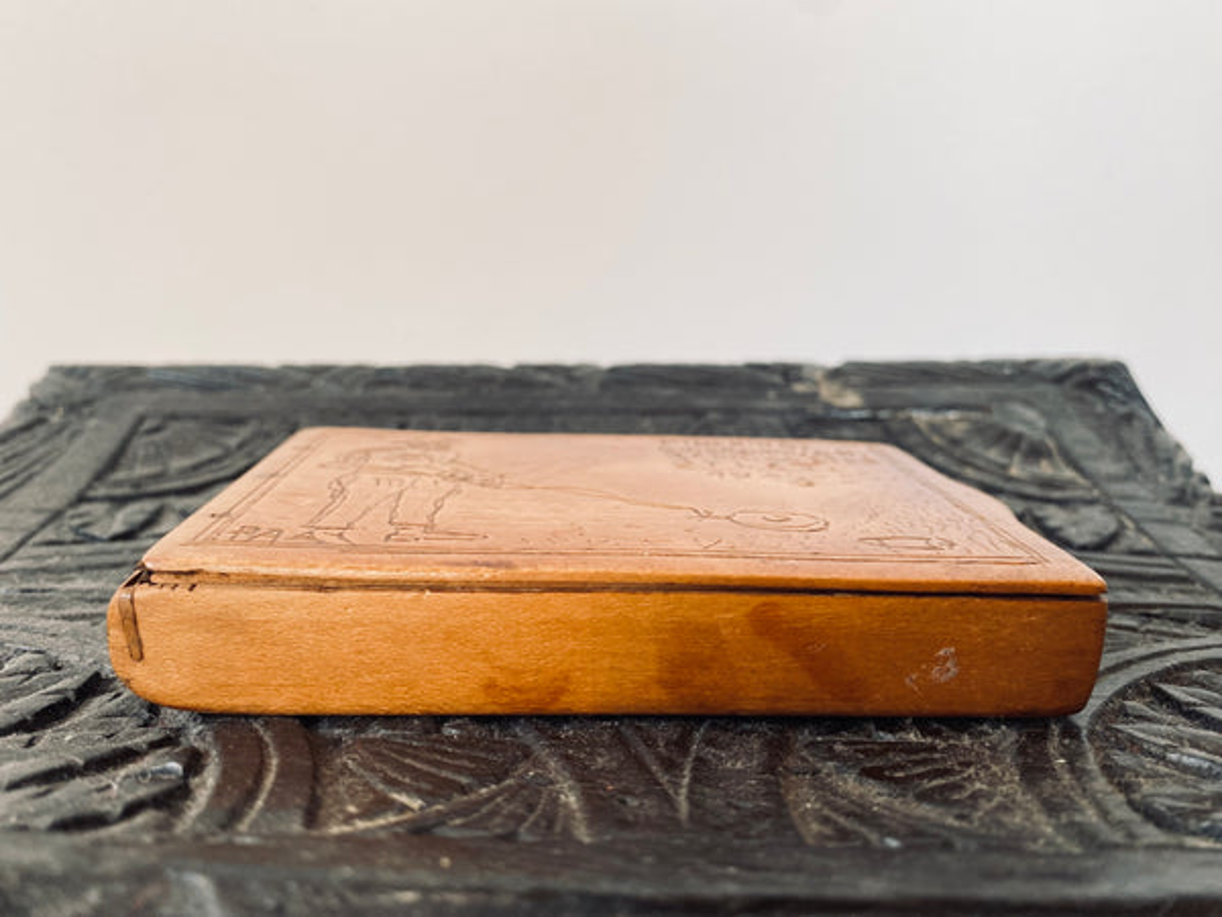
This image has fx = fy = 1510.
the wooden case side length estimate = 12cm
camera-to-carved wooden lid distance = 21cm
the carved wooden lid max extent = 13cm
